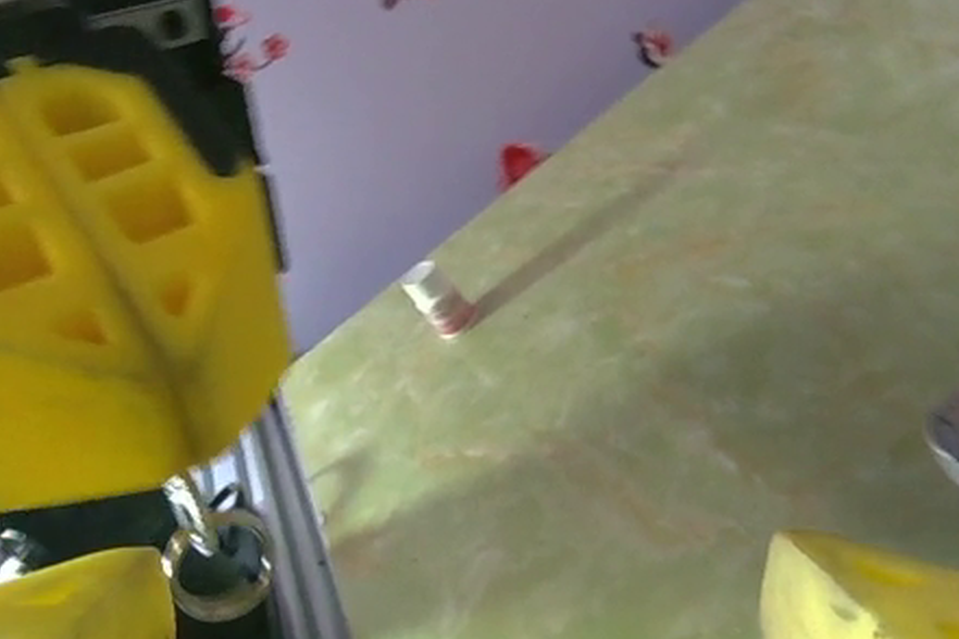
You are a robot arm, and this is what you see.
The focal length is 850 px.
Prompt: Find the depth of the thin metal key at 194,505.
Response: 0.438 m

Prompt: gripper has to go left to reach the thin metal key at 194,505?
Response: yes

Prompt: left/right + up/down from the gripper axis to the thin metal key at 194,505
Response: 0.134 m to the left; 0.232 m down

